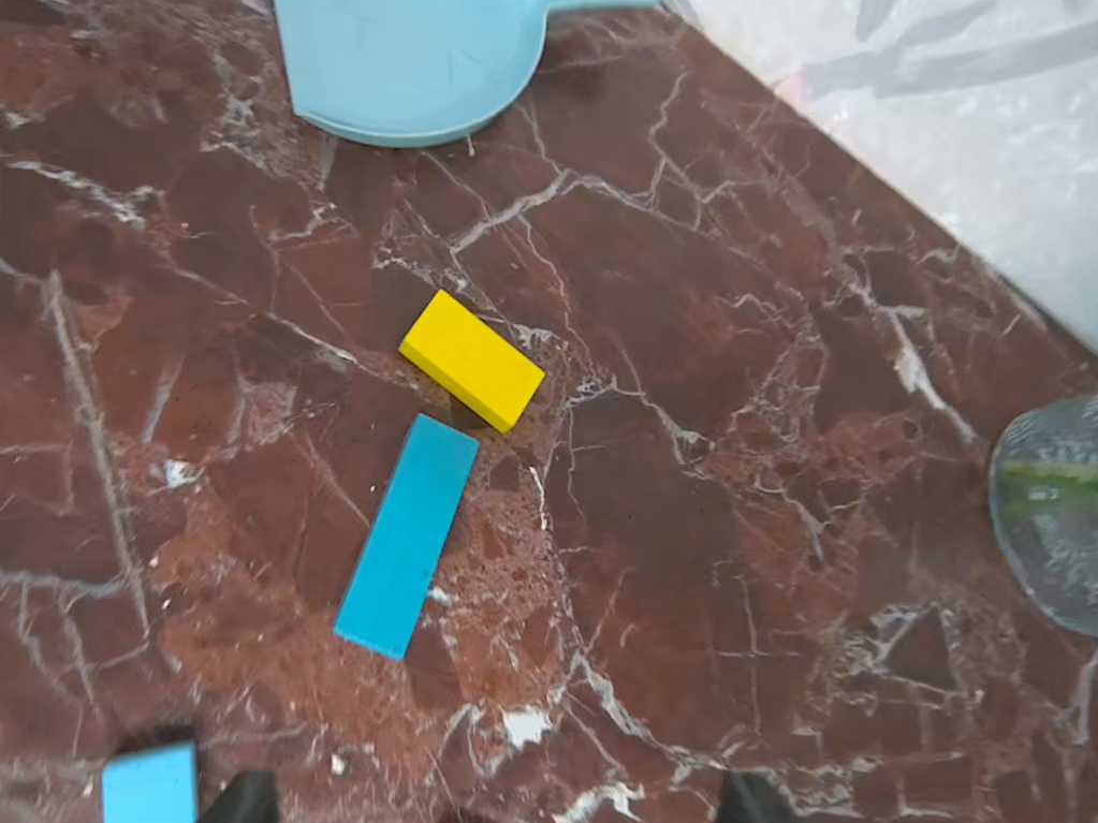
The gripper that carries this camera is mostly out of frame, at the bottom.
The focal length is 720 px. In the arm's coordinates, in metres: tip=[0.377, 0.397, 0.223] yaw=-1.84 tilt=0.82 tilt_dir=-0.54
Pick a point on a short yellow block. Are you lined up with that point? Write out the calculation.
Short yellow block: at (454, 346)
Where the gripper would land, going straight down: (355, 693)
Error right in the image ≈ 0.033 m
Error up in the image ≈ 0.136 m
Image right, in the arm's axes = (cos(yaw), sin(yaw)) = (cos(-1.84), sin(-1.84)) = (-0.266, -0.964)
Image up, in the arm's axes = (-sin(yaw), cos(yaw)) = (0.964, -0.266)
Move = error right × image right + error up × image up = 0.033 × (-0.266, -0.964) + 0.136 × (0.964, -0.266) = (0.122, -0.068) m
Goal = tip + move = (0.377, 0.397) + (0.122, -0.068) = (0.499, 0.329) m
Distance to move = √(0.122² + (-0.068)²) = 0.140 m
Lined up (within 0.02 m)? 0.140 ≥ 0.02, so no
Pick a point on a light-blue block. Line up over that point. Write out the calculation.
Light-blue block: at (404, 547)
Where the gripper would land, going straight down: (355, 693)
Error right in the image ≈ 0.014 m
Error up in the image ≈ 0.053 m
Image right, in the arm's axes = (cos(yaw), sin(yaw)) = (cos(-1.84), sin(-1.84)) = (-0.266, -0.964)
Image up, in the arm's axes = (-sin(yaw), cos(yaw)) = (0.964, -0.266)
Move = error right × image right + error up × image up = 0.014 × (-0.266, -0.964) + 0.053 × (0.964, -0.266) = (0.047, -0.028) m
Goal = tip + move = (0.377, 0.397) + (0.047, -0.028) = (0.424, 0.369) m
Distance to move = √(0.047² + (-0.028)²) = 0.055 m
Lined up before the move (within 0.02 m)? 0.055 ≥ 0.02, so no
